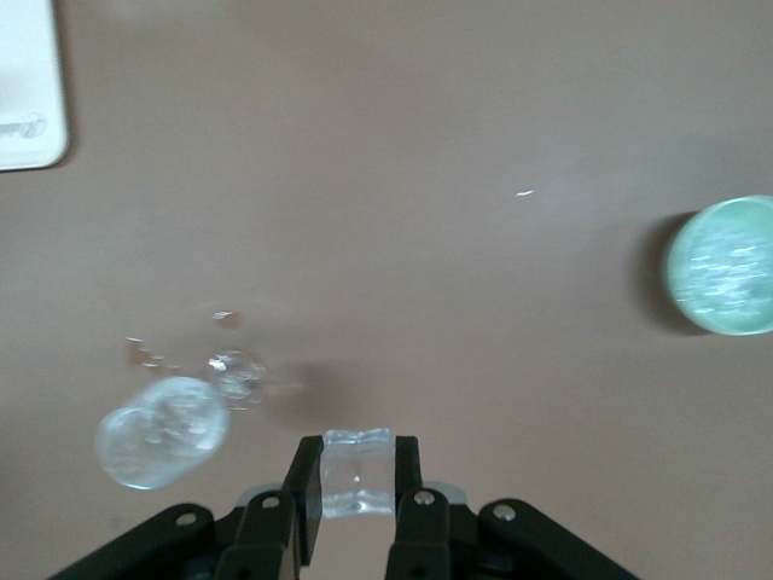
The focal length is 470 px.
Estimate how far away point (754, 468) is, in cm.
52.2
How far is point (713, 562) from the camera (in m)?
0.53
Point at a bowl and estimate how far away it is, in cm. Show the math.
Position in the image: (725, 265)
Opposite edges: (717, 204), (717, 332)
Size in pixels = 332 - 204 = 128 px
Real size: about 12.9 cm
Distance = focal length * real size / size in pixels = 470 * 12.9 / 128 = 47.4 cm
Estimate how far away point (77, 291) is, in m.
0.54
